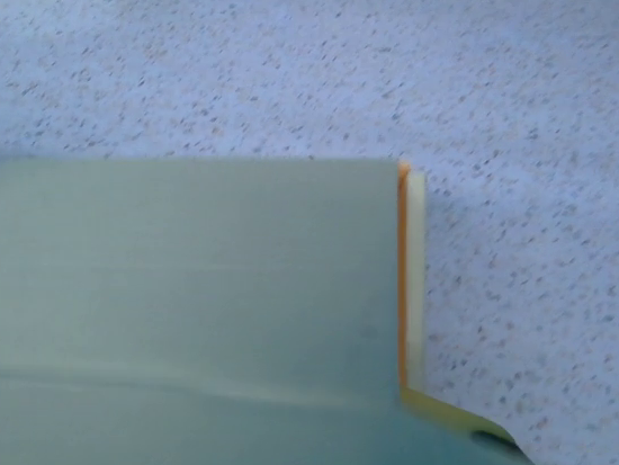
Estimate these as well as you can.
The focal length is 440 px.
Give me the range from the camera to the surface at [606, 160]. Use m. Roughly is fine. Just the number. 0.23
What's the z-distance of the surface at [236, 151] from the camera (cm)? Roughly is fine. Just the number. 22
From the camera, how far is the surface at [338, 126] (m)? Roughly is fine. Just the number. 0.23
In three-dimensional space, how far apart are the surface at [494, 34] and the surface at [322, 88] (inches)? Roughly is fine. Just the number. 5
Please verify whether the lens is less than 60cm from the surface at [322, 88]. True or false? True
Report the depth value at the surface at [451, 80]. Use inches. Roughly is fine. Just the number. 10
